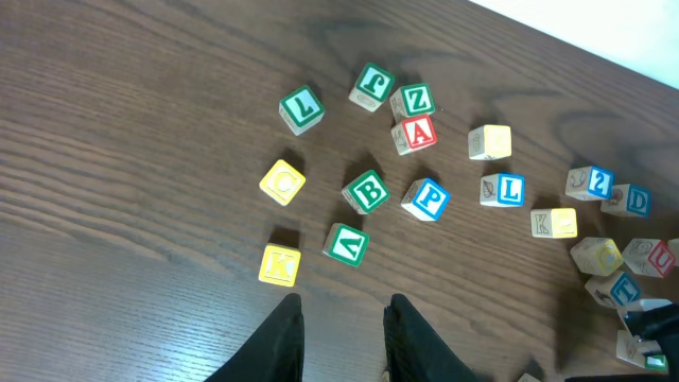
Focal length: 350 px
the red-faced cube at pixel x=414, y=134 depth value (meters): 0.325
required lateral move for the red-faced cube at pixel x=414, y=134: right
tool tip to the yellow cube at pixel x=281, y=184 along axis (meters): 0.198
required lateral move for the green-faced cube at pixel x=300, y=107: left
required lateral move for the yellow cube at pixel x=281, y=184: left
gripper line to the green-faced cube at pixel x=300, y=107, vertical (wrist cam) (meters): 0.005 up
